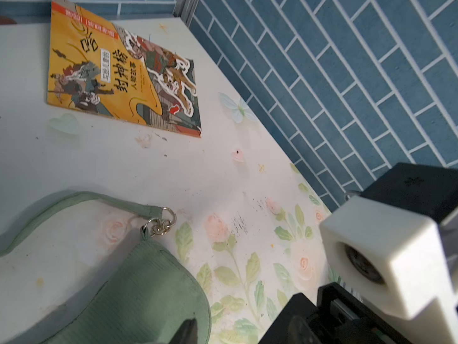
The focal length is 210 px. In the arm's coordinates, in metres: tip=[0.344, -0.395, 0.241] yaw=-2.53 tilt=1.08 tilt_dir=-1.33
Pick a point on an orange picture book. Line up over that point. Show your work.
Orange picture book: pixel (115, 77)
Spot straight below the gripper: (137, 323)
Gap right in the picture ~ -0.111 m
Gap up in the picture ~ 0.329 m
Picture right, in the arm's axes = (cos(yaw), sin(yaw)) = (cos(-2.53), sin(-2.53)) = (-0.819, -0.574)
Picture up, in the arm's axes = (-sin(yaw), cos(yaw)) = (0.574, -0.819)
Move = gap right * picture right + gap up * picture up = -0.111 * (-0.819, -0.574) + 0.329 * (0.574, -0.819) = (0.280, -0.206) m
New position = tip + move = (0.344, -0.395) + (0.280, -0.206) = (0.624, -0.601) m
Distance to move = sqrt(0.280**2 + (-0.206)**2) = 0.348 m
Already lined up (within 0.02 m)? 0.348 >= 0.02, so no
